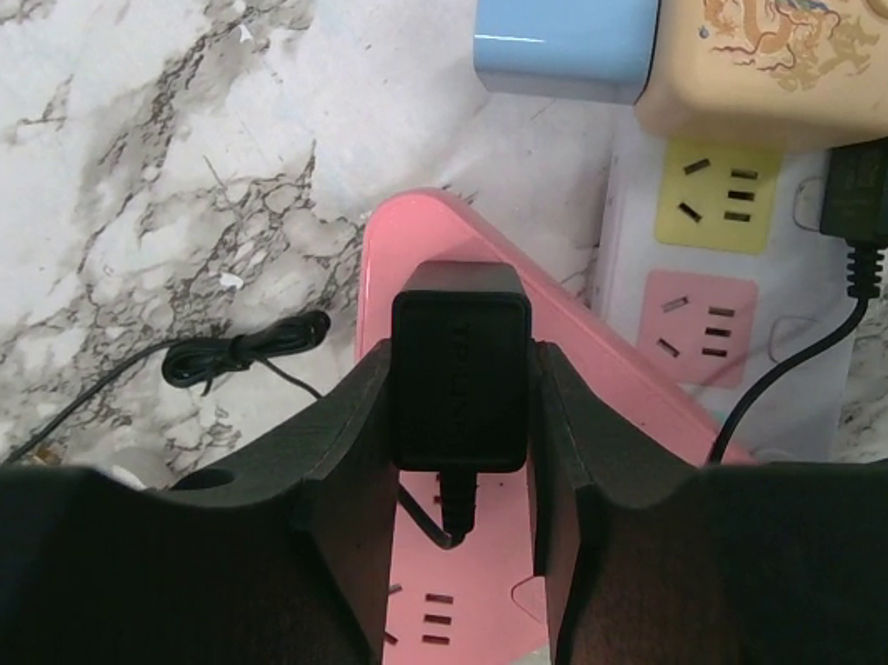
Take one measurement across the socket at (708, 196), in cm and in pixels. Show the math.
Real size: about 3.4 cm
Endpoints: (660, 190), (773, 205)
Size in the image = sqrt((773 - 660)^2 + (205 - 190)^2) = 114 px
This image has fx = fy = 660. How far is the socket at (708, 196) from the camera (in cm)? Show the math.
Distance from the camera = focal length * real size / size in the image = 660 * 3.4 / 114 = 19.7 cm
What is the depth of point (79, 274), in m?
0.24
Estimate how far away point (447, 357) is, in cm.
12.5
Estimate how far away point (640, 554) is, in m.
0.05
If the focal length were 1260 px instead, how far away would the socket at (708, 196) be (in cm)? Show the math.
Distance from the camera = focal length * real size / size in the image = 1260 * 3.4 / 114 = 37.6 cm
